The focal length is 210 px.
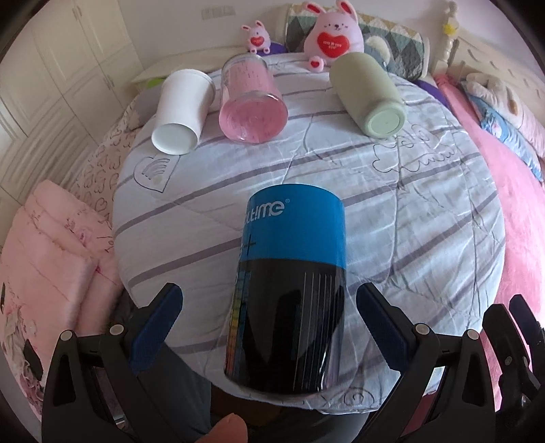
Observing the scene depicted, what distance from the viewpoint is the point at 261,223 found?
0.111 metres

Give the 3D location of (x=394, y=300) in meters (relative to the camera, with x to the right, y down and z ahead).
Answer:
(0.097, 0.058, 0.132)

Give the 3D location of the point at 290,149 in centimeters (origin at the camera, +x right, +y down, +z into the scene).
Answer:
(2.4, -7.7, 20.7)

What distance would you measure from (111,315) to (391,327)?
67.7 centimetres

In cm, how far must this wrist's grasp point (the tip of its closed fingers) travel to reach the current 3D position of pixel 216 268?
4.8

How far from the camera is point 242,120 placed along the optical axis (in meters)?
0.186

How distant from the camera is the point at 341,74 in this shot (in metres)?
0.201

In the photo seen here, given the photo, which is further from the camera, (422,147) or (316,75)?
(316,75)

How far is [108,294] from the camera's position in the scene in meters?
0.449

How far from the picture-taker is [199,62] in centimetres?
96.5

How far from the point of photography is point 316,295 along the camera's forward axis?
90 mm

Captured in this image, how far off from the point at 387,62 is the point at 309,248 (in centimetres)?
98.1

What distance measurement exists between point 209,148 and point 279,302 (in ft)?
0.610

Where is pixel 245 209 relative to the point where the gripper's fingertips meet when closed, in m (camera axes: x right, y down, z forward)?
(-0.019, -0.047, 0.048)

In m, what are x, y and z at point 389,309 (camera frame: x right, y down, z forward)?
(0.056, 0.040, 0.080)

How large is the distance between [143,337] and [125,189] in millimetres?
202

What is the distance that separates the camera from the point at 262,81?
0.175 metres

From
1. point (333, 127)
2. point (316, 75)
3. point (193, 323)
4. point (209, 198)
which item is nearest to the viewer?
point (193, 323)

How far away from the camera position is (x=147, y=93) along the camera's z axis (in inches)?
35.68

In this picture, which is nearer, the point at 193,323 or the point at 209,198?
the point at 193,323

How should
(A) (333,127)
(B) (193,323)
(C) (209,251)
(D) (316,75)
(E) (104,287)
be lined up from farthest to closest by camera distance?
(E) (104,287), (D) (316,75), (A) (333,127), (C) (209,251), (B) (193,323)

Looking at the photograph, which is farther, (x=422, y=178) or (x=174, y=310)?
(x=422, y=178)

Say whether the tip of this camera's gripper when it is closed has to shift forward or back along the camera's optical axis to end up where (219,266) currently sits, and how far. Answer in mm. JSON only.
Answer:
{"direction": "forward", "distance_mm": 27}

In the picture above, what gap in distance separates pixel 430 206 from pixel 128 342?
0.248 m

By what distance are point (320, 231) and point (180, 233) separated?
0.124 metres

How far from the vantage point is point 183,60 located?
103.6 centimetres

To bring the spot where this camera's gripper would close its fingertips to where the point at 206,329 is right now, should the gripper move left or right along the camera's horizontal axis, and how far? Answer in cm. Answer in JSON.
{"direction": "left", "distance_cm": 4.5}
